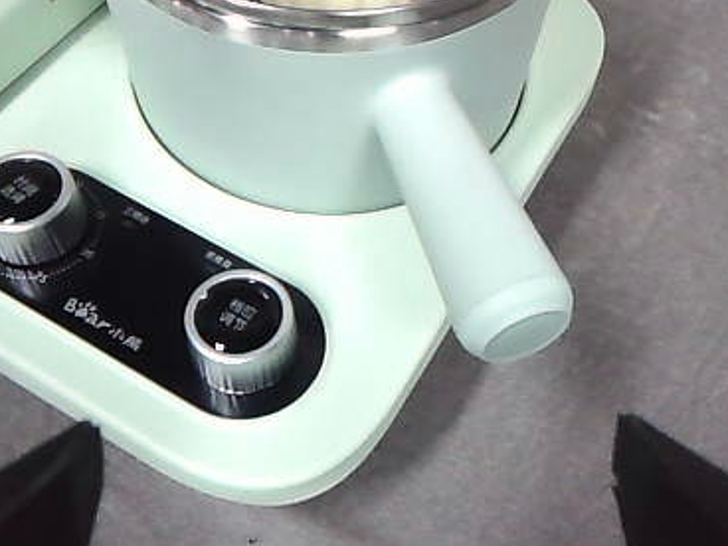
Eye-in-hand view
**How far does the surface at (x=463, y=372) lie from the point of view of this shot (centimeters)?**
34.3

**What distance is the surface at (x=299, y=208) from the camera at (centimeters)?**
31.0

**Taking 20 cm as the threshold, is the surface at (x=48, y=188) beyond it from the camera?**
yes

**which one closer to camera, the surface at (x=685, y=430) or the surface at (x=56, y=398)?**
surface at (x=56, y=398)

